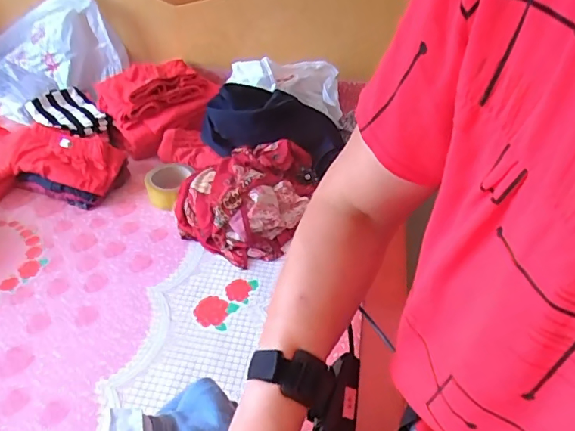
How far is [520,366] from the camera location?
0.241 metres

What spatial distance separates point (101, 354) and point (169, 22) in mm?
780

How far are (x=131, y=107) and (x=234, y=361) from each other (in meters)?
0.588

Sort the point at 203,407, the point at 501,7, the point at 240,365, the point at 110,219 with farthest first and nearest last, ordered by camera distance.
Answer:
the point at 110,219 → the point at 240,365 → the point at 203,407 → the point at 501,7

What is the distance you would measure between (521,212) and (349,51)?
1.049 meters

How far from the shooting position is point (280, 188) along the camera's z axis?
84.9 centimetres

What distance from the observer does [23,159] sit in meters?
0.879

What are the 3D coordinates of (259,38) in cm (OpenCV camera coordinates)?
(-6.7, -43.3, 114.2)

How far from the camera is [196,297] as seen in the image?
0.748m

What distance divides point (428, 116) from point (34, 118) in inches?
38.11

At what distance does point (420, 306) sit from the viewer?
1.050 ft

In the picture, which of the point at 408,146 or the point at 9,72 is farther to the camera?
the point at 9,72

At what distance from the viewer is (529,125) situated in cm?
22.7

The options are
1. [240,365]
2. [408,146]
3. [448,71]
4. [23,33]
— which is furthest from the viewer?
[23,33]

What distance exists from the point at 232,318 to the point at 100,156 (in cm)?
42.8

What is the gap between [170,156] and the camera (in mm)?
974

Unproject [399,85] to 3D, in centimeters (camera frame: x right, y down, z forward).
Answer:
(7.1, -8.2, 29.5)

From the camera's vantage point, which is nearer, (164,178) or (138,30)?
(164,178)

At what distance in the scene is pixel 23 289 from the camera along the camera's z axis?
748 millimetres

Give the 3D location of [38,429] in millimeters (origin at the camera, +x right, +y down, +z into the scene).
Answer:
(-307, 265, 577)

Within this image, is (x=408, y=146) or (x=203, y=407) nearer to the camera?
(x=408, y=146)

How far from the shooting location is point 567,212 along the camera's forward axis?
0.206 meters

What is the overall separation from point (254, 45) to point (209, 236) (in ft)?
1.922
